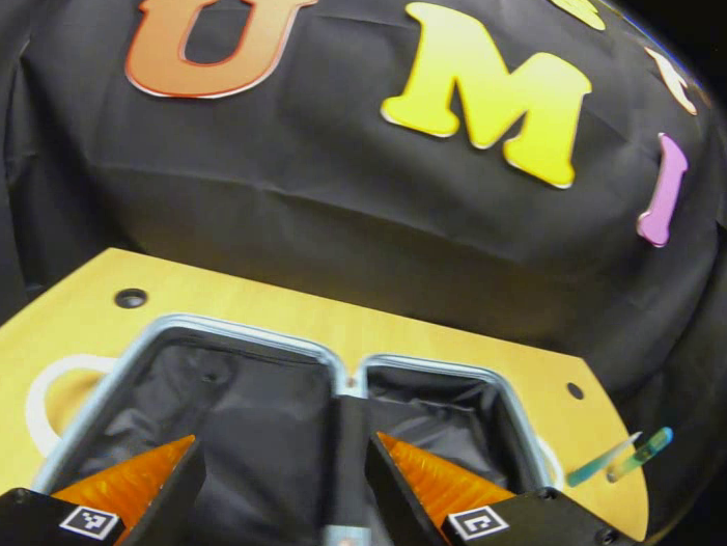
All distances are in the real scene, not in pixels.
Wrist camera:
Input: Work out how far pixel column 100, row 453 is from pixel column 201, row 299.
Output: 30 centimeters.
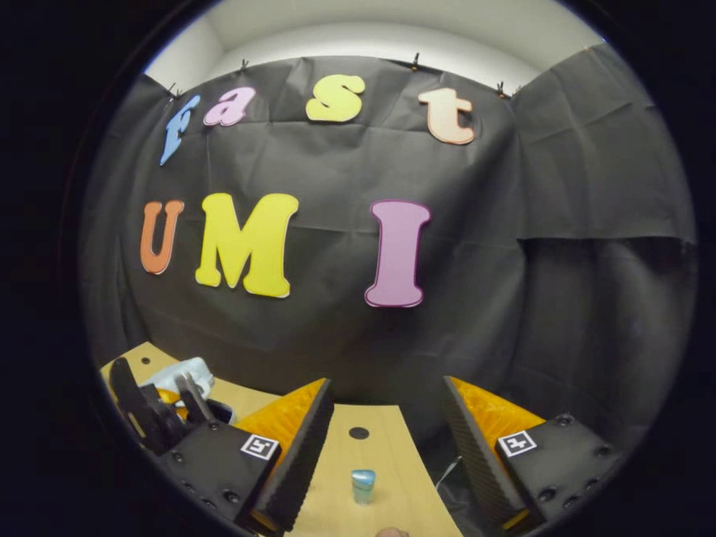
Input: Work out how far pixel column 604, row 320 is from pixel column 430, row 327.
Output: 52 centimeters.
